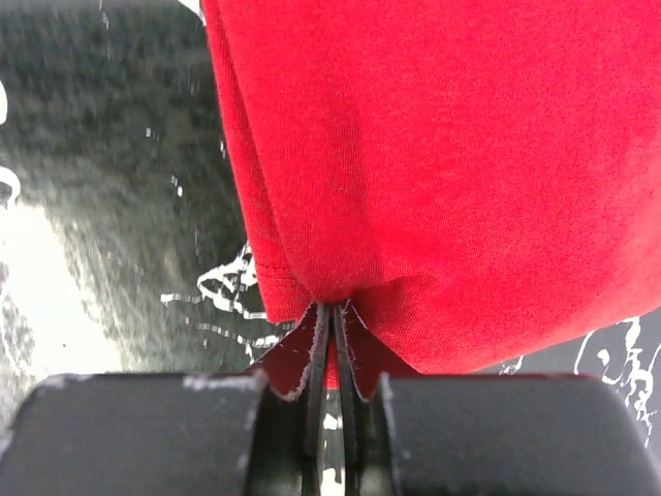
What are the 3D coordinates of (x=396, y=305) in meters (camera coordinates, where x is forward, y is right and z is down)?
(0.148, 0.022, 0.019)

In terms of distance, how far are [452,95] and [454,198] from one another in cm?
3.3

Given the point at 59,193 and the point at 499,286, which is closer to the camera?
the point at 59,193

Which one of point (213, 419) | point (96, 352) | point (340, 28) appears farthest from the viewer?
point (96, 352)

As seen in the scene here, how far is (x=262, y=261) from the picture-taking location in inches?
5.42

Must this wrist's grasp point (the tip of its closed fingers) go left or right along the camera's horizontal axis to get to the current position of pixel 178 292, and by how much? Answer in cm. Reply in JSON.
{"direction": "left", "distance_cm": 5.2}

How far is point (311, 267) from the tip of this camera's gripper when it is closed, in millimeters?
21

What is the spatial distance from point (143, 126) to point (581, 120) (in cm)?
14.0

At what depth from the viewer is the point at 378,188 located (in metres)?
0.132

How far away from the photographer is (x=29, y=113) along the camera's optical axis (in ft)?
0.360

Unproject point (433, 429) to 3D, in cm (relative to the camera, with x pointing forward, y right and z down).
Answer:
(3.5, 0.9, 1.5)

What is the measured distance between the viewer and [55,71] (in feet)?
0.355

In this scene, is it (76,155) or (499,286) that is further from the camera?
(499,286)

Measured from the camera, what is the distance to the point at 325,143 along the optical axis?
0.124 metres

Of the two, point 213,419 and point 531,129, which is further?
point 531,129

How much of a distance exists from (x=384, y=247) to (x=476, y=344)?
59mm

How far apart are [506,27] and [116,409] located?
0.135 metres

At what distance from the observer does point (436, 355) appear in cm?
15.7

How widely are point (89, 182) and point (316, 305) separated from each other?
79mm

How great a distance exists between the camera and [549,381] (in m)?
0.034

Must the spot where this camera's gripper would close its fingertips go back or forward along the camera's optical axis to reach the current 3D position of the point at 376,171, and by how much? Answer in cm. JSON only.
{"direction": "back", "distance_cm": 1.9}

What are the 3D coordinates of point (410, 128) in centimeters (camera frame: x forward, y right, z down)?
(12.6, 2.4, -3.9)

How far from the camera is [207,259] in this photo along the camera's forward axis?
13.8 centimetres

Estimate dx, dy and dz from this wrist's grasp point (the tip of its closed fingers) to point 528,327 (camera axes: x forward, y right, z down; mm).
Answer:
(14, 80, 11)

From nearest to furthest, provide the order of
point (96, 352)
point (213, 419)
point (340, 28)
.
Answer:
point (213, 419), point (340, 28), point (96, 352)

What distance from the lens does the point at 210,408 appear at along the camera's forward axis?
3.7 cm
